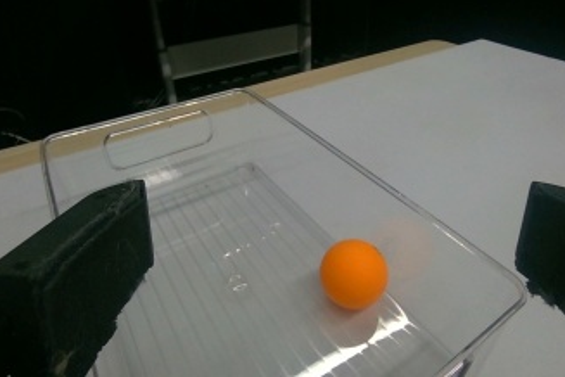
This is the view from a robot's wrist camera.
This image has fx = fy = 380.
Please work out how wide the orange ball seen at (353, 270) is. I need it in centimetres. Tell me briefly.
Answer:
I'd say 3.8 centimetres.
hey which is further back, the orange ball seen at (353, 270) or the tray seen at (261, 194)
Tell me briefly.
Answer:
The farther one is the tray.
